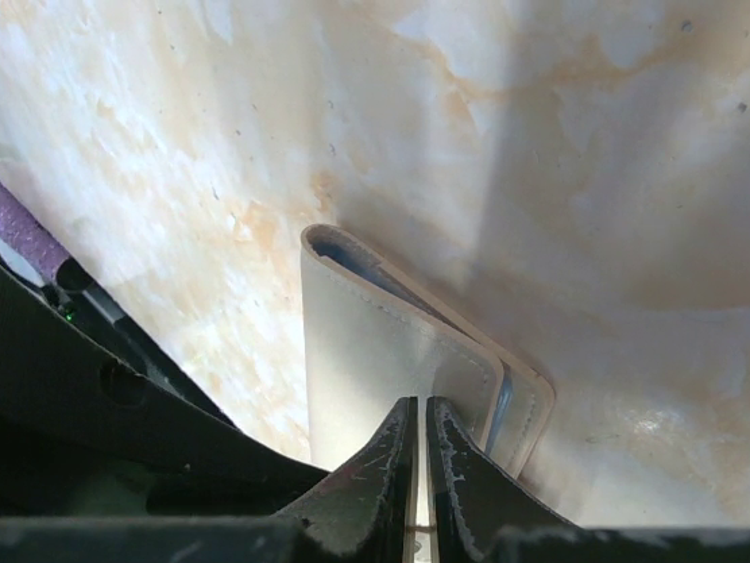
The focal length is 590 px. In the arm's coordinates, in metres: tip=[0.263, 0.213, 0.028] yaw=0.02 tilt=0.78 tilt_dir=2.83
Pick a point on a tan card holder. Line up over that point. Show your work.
Tan card holder: at (372, 339)
Going straight down, the gripper lands at: (466, 376)
Offset right in the image ≈ -0.022 m
Offset up in the image ≈ 0.008 m
Image right, in the arm's axes = (cos(yaw), sin(yaw)) = (cos(0.02), sin(0.02)) = (1.000, 0.020)
Image up, in the arm's axes = (-sin(yaw), cos(yaw)) = (-0.020, 1.000)
Move = offset right · image right + offset up · image up = -0.022 · (1.000, 0.020) + 0.008 · (-0.020, 1.000) = (-0.022, 0.008) m
Goal = tip + move = (0.263, 0.213) + (-0.022, 0.008) = (0.241, 0.221) m
Distance to move = √((-0.022)² + 0.008²) = 0.023 m
Already lined up (within 0.02 m)? 0.023 ≥ 0.02, so no
